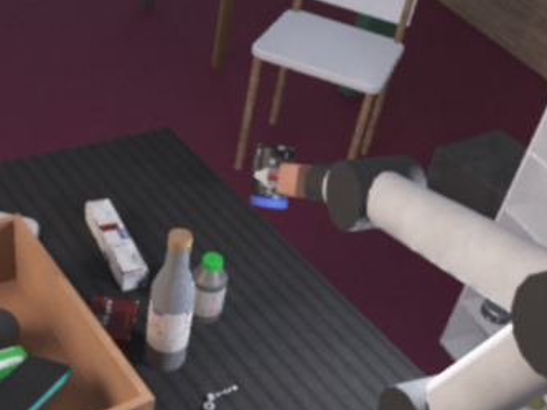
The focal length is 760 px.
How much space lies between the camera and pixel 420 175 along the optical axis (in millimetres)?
1060

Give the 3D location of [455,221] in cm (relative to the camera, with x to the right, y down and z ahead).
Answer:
(20.1, 1.9, 84.9)

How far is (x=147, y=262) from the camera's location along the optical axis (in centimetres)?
128.4

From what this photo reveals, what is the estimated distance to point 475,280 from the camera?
2.604 feet

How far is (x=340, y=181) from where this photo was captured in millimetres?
1062

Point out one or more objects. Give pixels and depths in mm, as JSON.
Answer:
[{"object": "box", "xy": [116, 318], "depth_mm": 1131}, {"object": "phone", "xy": [15, 396], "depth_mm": 901}]

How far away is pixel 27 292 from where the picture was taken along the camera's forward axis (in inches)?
46.04

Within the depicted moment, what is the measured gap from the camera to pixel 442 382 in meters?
0.845

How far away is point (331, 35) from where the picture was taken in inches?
105.17

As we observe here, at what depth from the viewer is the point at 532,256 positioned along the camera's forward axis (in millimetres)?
735
